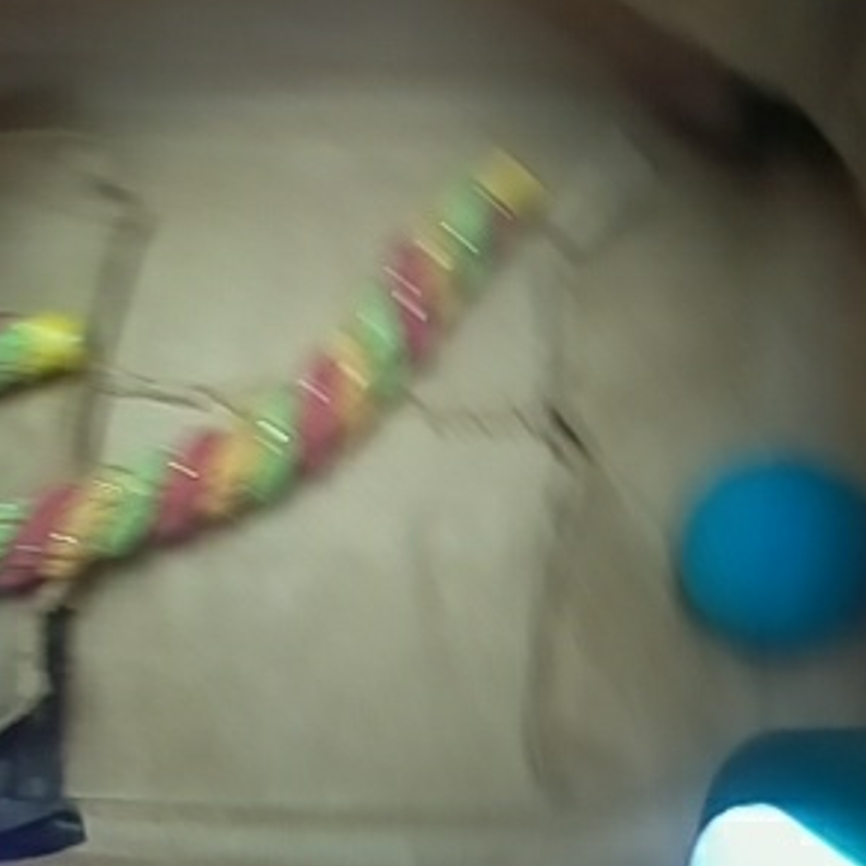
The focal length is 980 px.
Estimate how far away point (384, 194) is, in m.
0.227
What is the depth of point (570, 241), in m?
0.211
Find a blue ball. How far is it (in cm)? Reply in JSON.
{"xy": [787, 547], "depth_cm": 18.7}
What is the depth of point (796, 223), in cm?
21.6
